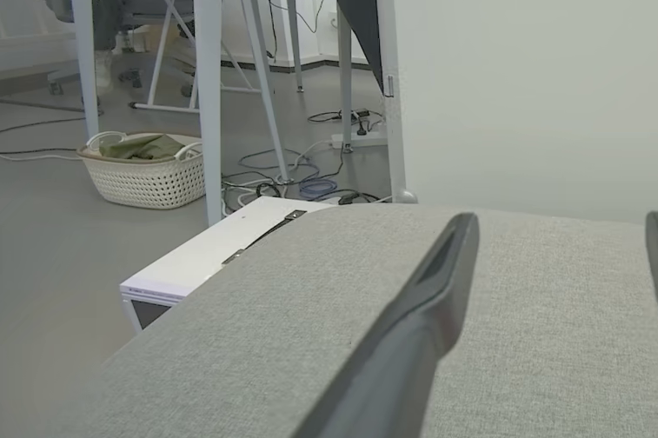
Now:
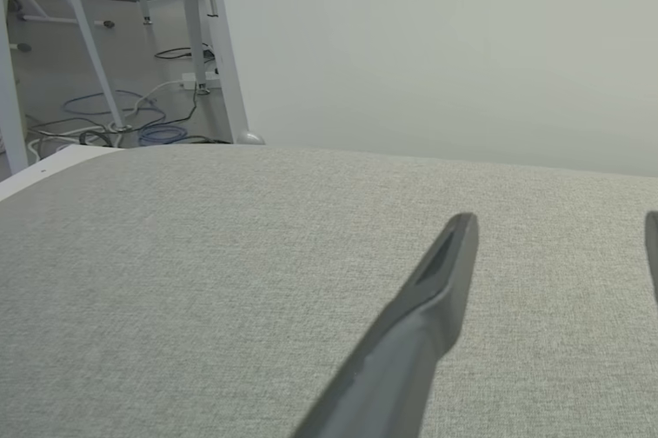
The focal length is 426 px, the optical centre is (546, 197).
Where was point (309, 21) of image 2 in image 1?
[464, 99]
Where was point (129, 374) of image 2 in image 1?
hidden
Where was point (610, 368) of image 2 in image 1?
out of view
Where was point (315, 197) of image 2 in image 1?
[493, 252]
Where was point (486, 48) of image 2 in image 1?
[612, 119]
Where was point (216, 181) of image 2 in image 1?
[414, 236]
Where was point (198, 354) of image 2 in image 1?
[439, 376]
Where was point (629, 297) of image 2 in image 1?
out of view
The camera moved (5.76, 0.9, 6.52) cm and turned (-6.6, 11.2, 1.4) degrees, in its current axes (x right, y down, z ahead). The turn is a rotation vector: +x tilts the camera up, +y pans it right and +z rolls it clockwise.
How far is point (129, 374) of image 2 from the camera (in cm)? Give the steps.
Same point in image 1: hidden, so can't triangulate
Depth by eye ≈ 20.2 cm
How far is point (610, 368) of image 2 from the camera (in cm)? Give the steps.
Same point in image 1: out of view, so can't triangulate
Depth by eye ≈ 24.8 cm
